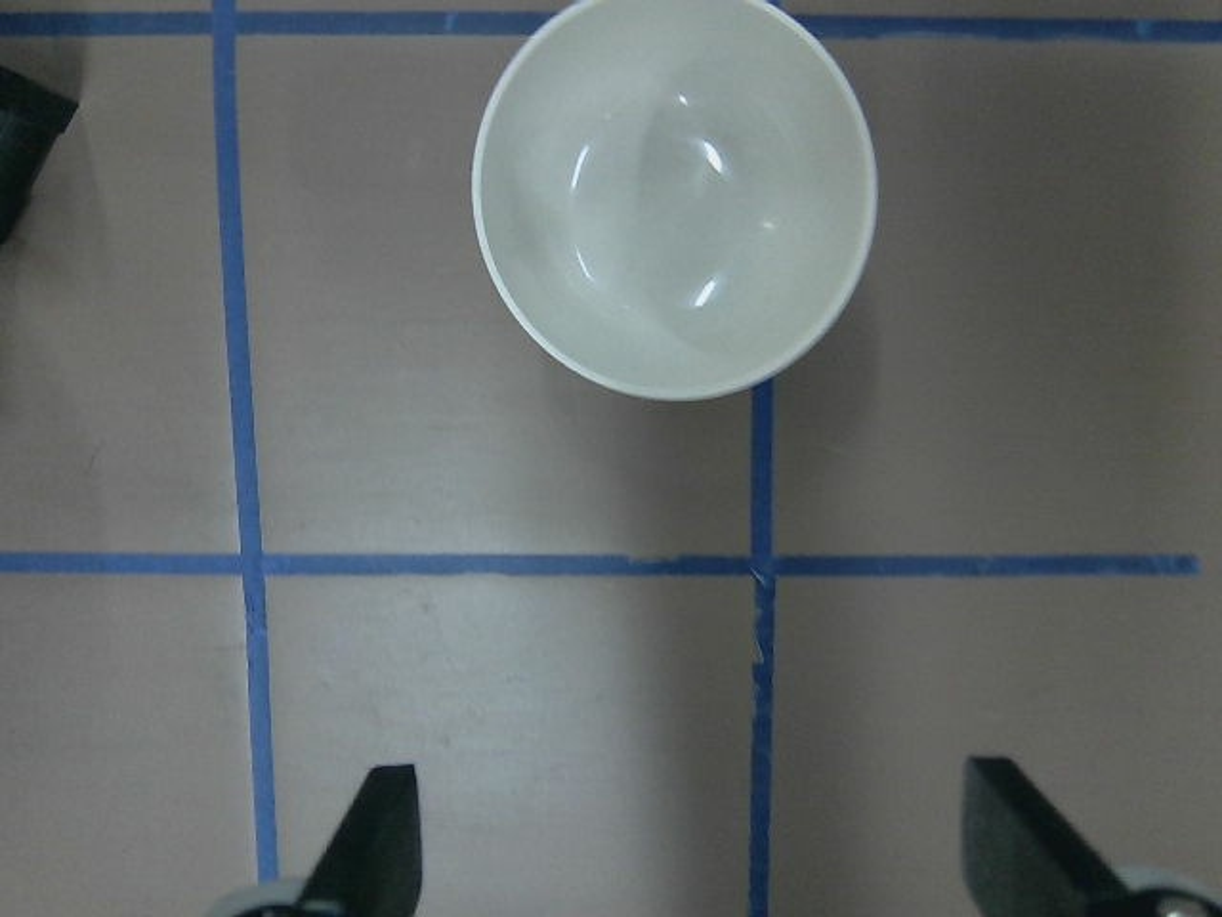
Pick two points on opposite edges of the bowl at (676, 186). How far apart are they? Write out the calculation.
Physical span ≈ 15.6 cm
Opposite edges: (472, 199), (875, 199)
Span in pixels = 875 − 472 = 403 px
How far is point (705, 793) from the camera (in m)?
0.43
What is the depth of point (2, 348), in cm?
40.0
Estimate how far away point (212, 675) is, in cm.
42.2
